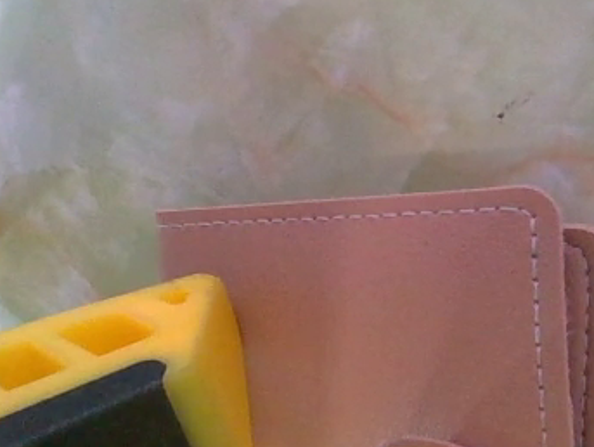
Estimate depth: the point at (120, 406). 7.3 centimeters
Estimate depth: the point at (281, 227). 11.3 centimeters
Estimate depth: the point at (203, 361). 8.4 centimeters
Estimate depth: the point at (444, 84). 10.3 centimeters
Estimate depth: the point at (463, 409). 9.9 centimeters
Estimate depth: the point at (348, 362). 10.9 centimeters
